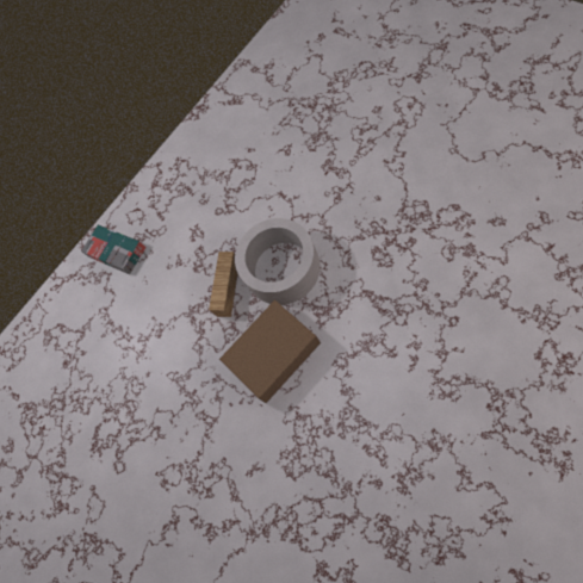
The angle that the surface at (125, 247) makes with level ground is 1 deg.
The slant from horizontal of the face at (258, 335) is 0 deg.
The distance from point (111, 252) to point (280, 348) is 29.4 centimeters.
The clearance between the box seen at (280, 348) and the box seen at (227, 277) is 4.2 centimeters.
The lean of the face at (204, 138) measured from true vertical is 90 deg.
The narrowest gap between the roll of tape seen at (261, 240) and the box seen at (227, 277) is 1.0 centimeters.
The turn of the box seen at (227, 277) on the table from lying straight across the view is 84 deg.
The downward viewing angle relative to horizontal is 66 deg.
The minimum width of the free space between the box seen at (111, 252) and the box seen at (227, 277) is 12.5 centimeters.
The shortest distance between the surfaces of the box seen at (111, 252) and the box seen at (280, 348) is 20.4 centimeters.
